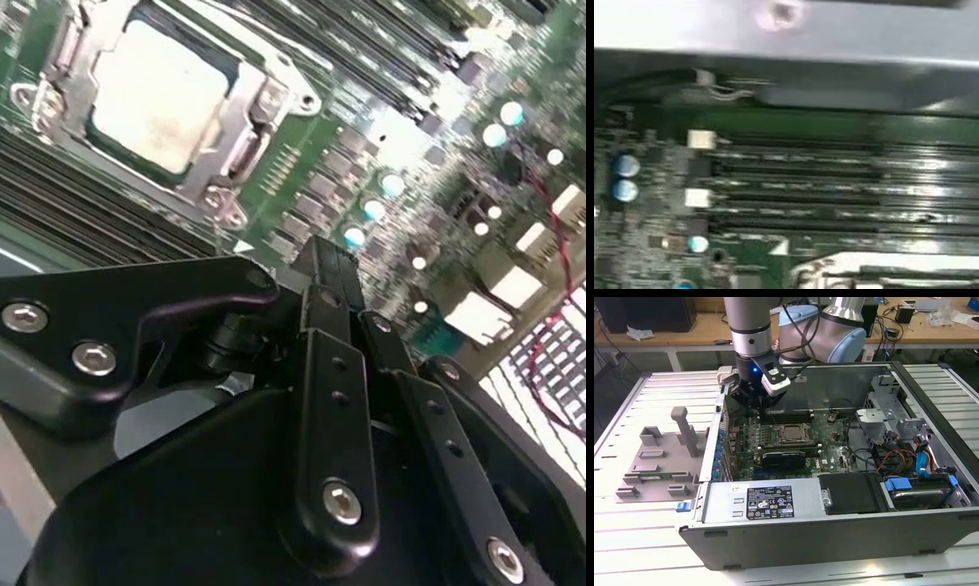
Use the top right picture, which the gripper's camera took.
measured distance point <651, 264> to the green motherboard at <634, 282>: 10 millimetres
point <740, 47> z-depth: 65 millimetres
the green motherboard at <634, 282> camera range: 208 millimetres
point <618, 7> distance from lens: 62 millimetres
